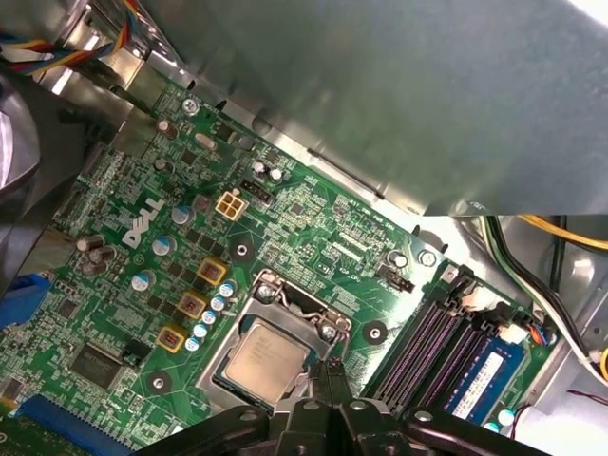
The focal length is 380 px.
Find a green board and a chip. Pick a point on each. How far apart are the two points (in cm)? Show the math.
Green board: pixel (319, 237), depth: about 18.0 cm
Chip: pixel (91, 365), depth: about 17.5 cm
Gap across the image: about 12.3 cm
Depth gap = 18.0 - 17.5 = 0.5 cm
Distance = sqrt(gap across the image^2 + depth gap^2) = sqrt(12.3^2 + 0.5^2) = 12.3 cm
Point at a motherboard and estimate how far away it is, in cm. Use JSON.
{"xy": [224, 268], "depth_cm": 17.2}
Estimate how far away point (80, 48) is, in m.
0.141
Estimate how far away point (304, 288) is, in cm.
18.0
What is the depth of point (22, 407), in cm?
16.7
